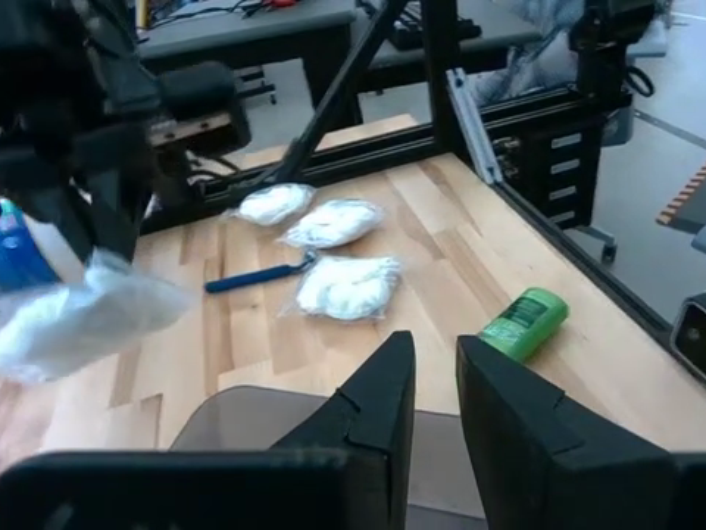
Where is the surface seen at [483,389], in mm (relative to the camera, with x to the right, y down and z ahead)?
(23, 21, 81)

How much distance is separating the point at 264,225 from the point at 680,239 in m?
1.679

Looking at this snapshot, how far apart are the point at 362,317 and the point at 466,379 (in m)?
0.312

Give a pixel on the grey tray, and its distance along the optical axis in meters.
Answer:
[247, 418], 0.267 meters

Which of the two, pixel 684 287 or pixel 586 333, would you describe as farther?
pixel 684 287

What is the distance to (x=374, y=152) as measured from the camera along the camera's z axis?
636 mm

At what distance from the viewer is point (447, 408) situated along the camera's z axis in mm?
321

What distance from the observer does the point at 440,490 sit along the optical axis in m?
0.274

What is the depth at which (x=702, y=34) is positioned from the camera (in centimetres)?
329.1

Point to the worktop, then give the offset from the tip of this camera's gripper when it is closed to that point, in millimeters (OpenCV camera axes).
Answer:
(430, 251), offset (58, -34, 360)

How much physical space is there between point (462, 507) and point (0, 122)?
319 millimetres

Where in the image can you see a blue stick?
[258,276]

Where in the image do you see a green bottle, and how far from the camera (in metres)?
[525,323], 0.332 metres

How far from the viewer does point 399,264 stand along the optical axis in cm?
44.8

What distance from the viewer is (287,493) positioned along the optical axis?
0.119ft

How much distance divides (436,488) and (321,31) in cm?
80.2

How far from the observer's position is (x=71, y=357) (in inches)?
9.75

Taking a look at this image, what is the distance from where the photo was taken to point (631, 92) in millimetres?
652

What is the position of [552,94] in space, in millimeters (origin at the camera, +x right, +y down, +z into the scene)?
(295, -251, 683)

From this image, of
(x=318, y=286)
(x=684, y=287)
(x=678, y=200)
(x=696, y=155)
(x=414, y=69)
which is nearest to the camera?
(x=318, y=286)

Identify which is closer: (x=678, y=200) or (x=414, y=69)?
(x=414, y=69)
